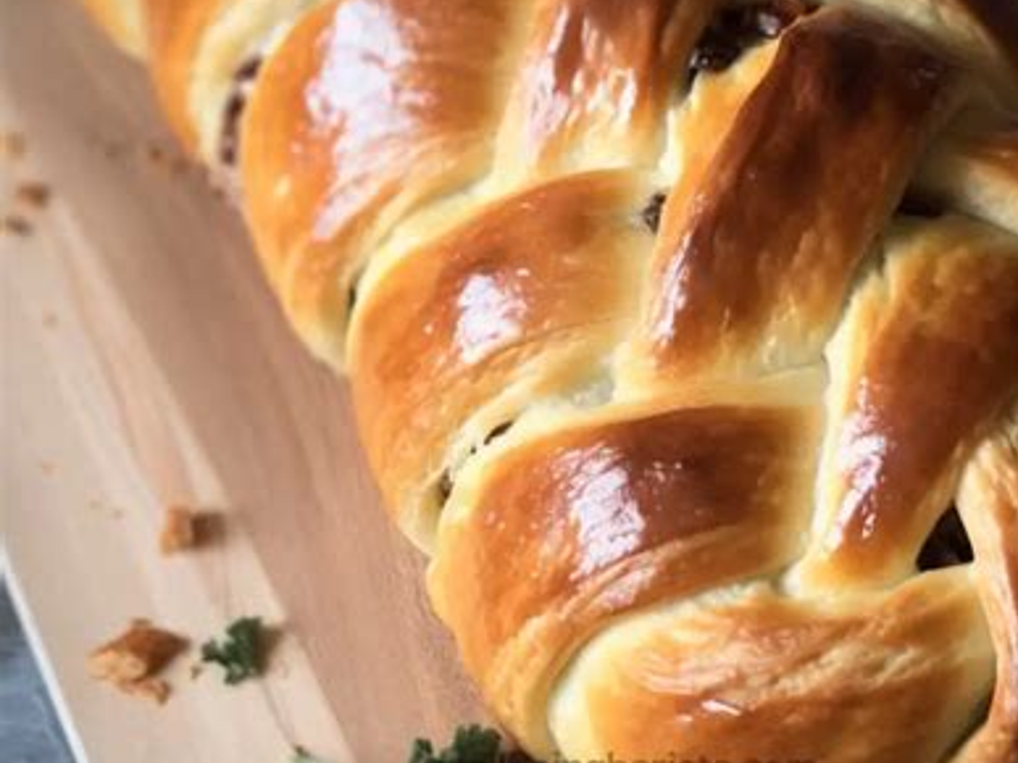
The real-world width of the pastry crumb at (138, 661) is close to 1.7cm.
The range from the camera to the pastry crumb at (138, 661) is 50.5cm.
